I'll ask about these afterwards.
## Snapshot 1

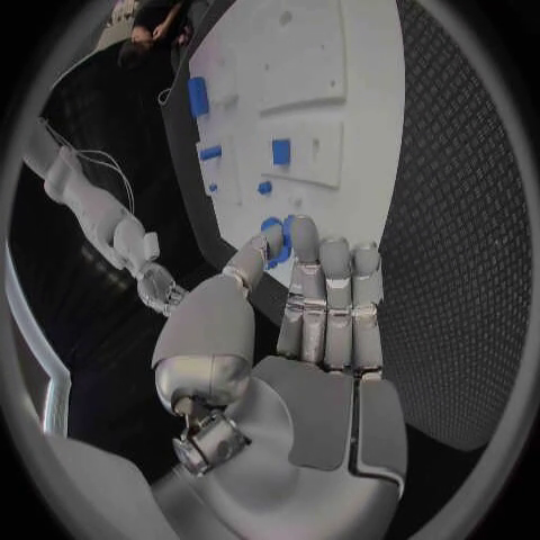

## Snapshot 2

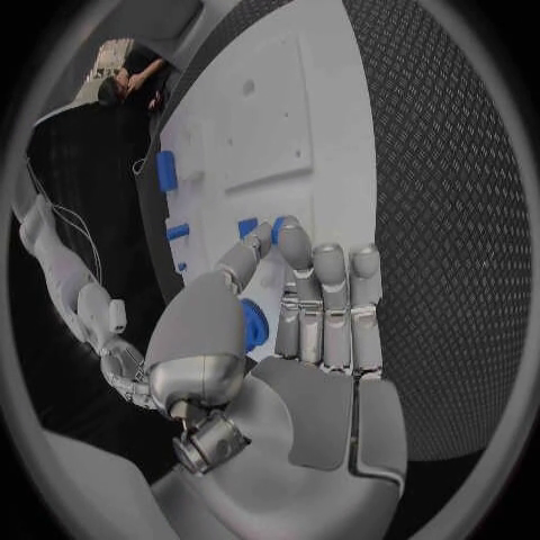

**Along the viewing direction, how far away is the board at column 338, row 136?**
94 millimetres

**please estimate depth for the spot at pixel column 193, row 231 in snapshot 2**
223 millimetres

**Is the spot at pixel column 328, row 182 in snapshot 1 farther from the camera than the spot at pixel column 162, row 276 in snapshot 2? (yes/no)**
No

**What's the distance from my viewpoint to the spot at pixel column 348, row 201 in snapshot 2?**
106 millimetres

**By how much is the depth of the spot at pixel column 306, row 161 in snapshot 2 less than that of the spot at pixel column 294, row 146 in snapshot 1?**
33 millimetres

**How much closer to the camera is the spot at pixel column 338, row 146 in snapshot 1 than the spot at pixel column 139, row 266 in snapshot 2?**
413 millimetres

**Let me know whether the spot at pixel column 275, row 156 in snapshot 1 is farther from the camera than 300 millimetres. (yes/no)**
No

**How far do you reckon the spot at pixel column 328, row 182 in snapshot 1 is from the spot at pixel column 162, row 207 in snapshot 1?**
772 millimetres

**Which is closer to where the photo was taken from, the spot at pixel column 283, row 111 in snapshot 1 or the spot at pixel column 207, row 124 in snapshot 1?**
The spot at pixel column 283, row 111 in snapshot 1

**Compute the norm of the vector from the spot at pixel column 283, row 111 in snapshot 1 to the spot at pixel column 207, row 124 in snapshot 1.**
198 millimetres

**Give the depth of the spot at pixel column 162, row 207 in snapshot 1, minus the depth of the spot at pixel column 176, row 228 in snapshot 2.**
397 millimetres

